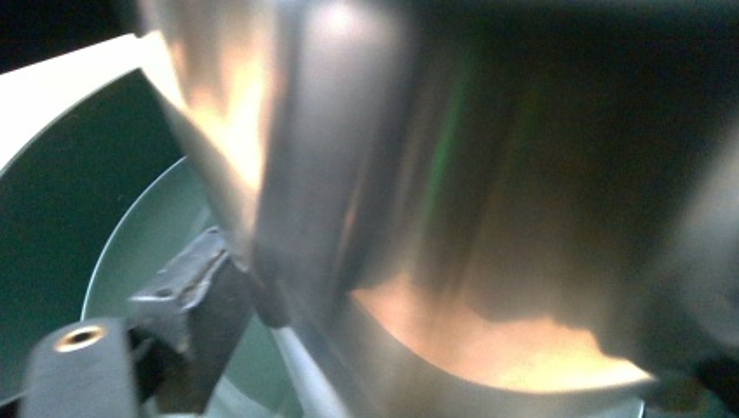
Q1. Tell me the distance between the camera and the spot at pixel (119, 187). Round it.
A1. 8 inches from the camera.

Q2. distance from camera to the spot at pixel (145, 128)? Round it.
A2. About 8 inches.

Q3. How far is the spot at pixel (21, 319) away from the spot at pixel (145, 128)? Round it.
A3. ~4 inches

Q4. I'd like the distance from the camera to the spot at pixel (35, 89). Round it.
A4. Around 13 inches.

